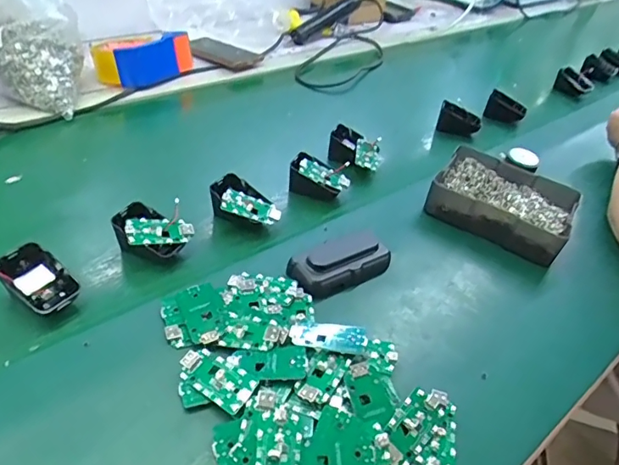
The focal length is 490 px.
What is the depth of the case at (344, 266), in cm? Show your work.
Edge pixels: (298, 285), (388, 249)
Physical span: about 9.7 cm
Span in the image = sqrt((388 - 298)^2 + (285 - 249)^2) = 97 px
Distance = focal length * physical span / span in the image = 490 * 9.7 / 97 = 49.0 cm
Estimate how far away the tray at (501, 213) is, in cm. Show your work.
Edge pixels: (432, 180), (570, 235)
Physical span: about 17.9 cm
Span in the image = sqrt((570 - 432)^2 + (235 - 180)^2) = 149 px
Distance = focal length * physical span / span in the image = 490 * 17.9 / 149 = 58.9 cm
